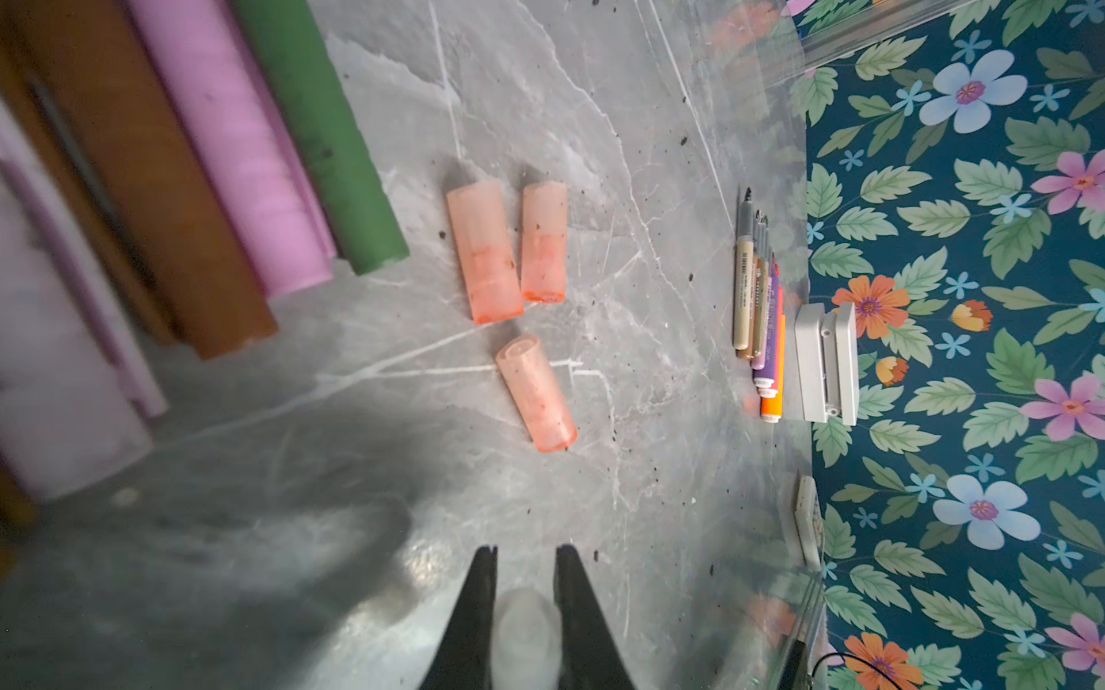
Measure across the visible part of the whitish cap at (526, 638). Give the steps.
Physical size ≈ 1.2 cm
Edges: (491, 638), (561, 638)
Apparent size = 561 - 491 = 70 px
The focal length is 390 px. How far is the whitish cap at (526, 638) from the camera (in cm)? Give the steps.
Depth = focal length * physical size / apparent size = 390 * 1.2 / 70 = 6.7 cm
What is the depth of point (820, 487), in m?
0.621
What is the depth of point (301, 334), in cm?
8.5
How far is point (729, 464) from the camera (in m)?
0.296
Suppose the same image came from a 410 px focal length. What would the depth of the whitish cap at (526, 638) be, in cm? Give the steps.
Depth = focal length * physical size / apparent size = 410 * 1.2 / 70 = 7.0 cm
